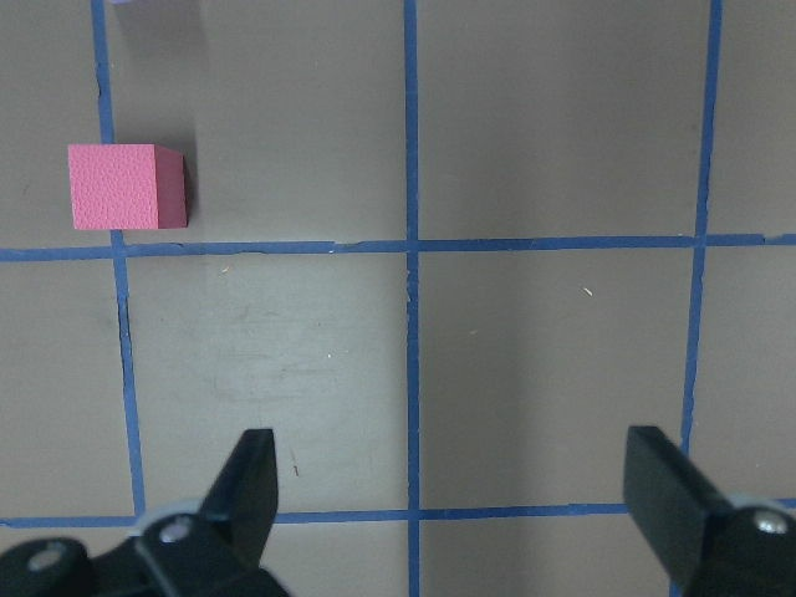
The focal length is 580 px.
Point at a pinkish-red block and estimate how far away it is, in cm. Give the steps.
Location: (128, 187)
Opposite edges: (127, 144), (127, 228)
Apparent size = 228 - 144 = 84 px
Actual size ~ 5.8 cm
Distance from the camera = focal length * actual size / apparent size = 580 * 5.8 / 84 = 40.0 cm
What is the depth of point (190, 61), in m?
0.453
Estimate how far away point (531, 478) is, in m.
0.515
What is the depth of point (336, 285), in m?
0.483
